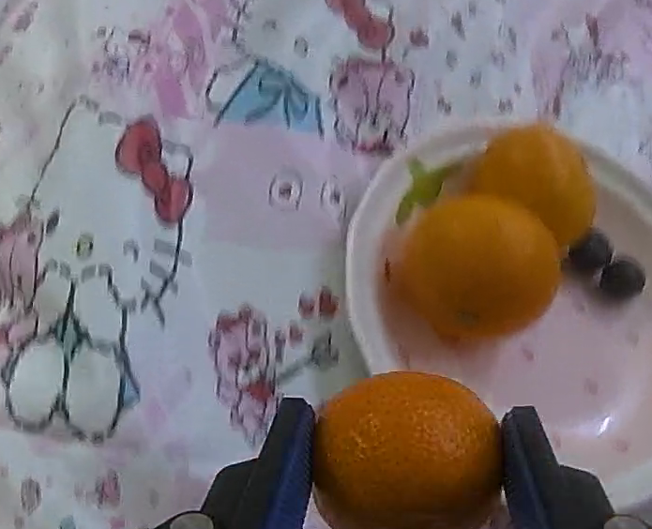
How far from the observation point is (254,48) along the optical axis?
283 mm

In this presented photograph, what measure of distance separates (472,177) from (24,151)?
20.5 cm

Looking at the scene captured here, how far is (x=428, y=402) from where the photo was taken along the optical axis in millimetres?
109

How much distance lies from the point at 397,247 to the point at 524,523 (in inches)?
6.88

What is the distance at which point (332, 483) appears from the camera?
10.9 cm

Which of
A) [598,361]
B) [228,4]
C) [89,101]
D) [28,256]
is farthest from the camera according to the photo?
[228,4]

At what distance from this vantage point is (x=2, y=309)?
0.204 metres

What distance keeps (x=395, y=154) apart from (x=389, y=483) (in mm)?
183

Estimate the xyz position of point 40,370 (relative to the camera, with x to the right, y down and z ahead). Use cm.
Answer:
(-10.6, 3.8, 19.3)

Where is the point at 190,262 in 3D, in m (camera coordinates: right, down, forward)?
(-0.055, -0.001, 0.233)

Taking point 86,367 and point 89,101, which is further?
point 89,101

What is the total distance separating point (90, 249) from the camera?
0.687ft

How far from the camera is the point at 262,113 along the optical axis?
0.265 meters

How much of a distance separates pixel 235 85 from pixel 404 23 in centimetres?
11.2

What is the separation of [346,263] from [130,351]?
97 mm

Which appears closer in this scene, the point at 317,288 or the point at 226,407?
the point at 226,407

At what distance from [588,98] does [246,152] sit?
217 mm

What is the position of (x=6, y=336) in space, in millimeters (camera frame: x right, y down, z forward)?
(-126, 27, 200)

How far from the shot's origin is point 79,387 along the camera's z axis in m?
0.192

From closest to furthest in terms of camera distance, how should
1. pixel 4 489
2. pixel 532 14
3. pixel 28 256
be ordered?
pixel 4 489 < pixel 28 256 < pixel 532 14

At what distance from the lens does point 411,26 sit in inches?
12.28

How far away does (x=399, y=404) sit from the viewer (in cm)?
10.8

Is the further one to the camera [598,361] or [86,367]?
[598,361]
